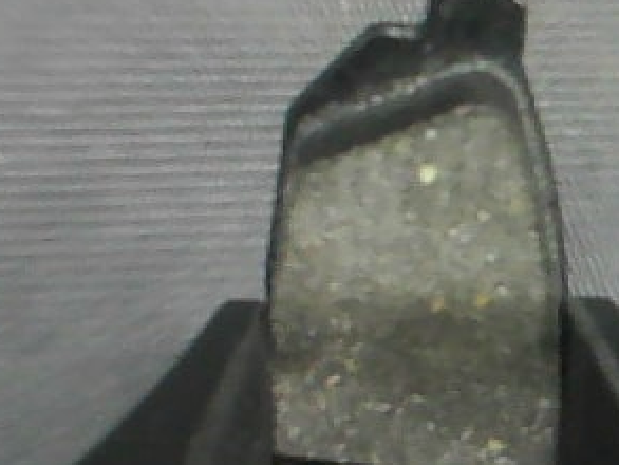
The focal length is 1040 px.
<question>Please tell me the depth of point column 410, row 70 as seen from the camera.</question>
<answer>11.6 centimeters</answer>
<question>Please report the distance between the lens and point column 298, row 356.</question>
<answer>11.9 centimeters</answer>
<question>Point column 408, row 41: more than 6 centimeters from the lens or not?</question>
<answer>yes</answer>
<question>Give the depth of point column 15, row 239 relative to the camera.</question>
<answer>18.5 centimeters</answer>
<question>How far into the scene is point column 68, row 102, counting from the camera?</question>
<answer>18.4 centimeters</answer>
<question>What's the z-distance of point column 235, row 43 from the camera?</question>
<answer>18.5 centimeters</answer>
